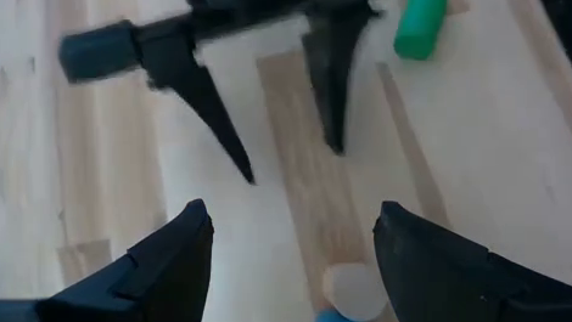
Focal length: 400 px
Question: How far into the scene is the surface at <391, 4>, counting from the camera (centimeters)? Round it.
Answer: 32 cm

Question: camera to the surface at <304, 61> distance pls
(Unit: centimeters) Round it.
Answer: 31 cm

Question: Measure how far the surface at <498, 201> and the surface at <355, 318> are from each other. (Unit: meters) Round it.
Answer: 0.15 m

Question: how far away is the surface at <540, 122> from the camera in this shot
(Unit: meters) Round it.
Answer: 0.30 m

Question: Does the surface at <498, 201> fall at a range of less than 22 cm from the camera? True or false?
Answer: False

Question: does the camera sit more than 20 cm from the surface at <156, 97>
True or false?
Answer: True

